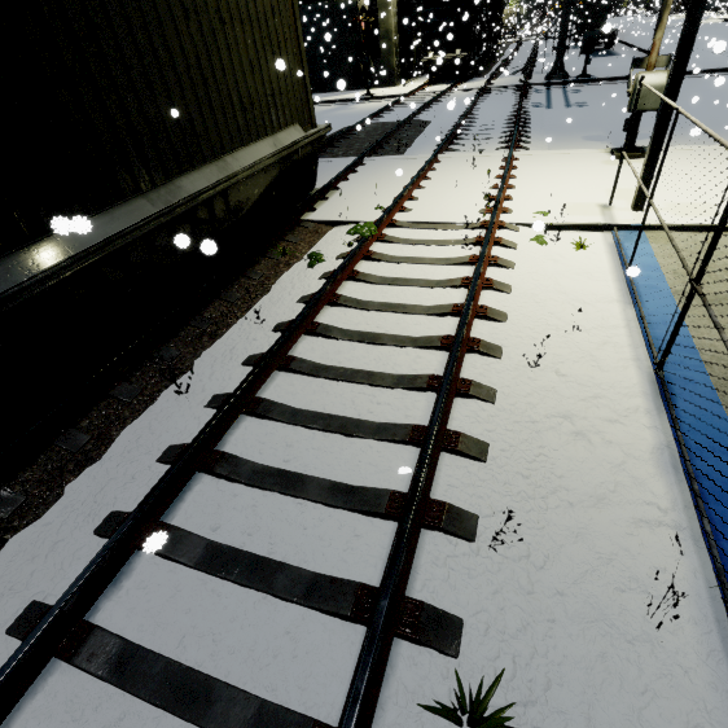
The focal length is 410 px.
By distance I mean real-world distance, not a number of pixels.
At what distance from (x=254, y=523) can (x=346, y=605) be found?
1068 millimetres

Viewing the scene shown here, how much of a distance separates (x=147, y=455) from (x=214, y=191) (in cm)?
418

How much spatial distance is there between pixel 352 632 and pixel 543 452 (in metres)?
2.21

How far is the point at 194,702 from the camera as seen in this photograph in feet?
8.13

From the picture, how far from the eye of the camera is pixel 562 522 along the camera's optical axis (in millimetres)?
3234

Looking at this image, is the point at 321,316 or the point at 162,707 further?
the point at 321,316

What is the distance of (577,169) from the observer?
32.4 ft

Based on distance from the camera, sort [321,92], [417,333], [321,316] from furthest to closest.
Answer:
[321,92]
[321,316]
[417,333]

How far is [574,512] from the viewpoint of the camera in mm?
3292

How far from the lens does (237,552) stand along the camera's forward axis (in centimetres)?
320

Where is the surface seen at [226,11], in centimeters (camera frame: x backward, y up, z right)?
(-650, 549, -215)

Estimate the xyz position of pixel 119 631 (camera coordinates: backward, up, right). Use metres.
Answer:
(-2.88, -1.86, -1.69)

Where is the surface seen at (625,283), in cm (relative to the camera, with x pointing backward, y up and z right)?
(-593, 116, 375)

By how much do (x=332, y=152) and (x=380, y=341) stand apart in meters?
11.8

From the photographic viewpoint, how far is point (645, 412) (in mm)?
4019

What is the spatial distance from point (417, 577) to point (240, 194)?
6.62 metres

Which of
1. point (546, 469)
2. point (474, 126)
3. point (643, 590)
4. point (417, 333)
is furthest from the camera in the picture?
point (474, 126)

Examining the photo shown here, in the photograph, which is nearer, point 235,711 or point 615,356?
point 235,711

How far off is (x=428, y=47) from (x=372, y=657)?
3158 centimetres

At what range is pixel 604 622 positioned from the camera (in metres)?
2.68

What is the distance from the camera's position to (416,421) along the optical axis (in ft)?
13.4

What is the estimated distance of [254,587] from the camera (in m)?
2.98

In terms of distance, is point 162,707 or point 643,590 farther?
point 643,590
